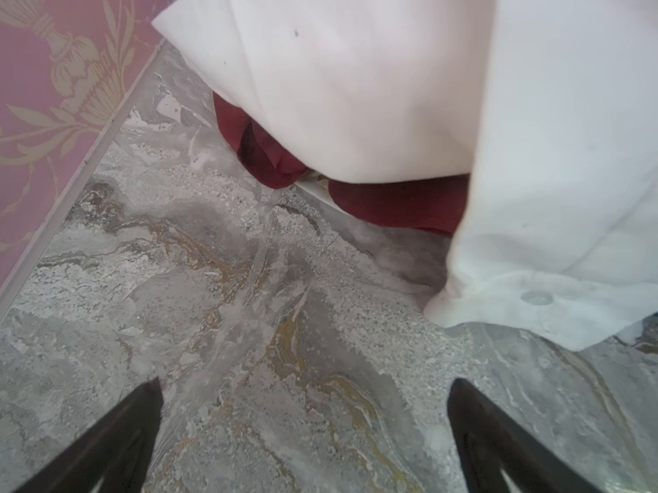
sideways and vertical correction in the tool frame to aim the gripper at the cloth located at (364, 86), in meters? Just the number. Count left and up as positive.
-0.025, 0.082
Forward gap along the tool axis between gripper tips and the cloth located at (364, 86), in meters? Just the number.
0.064
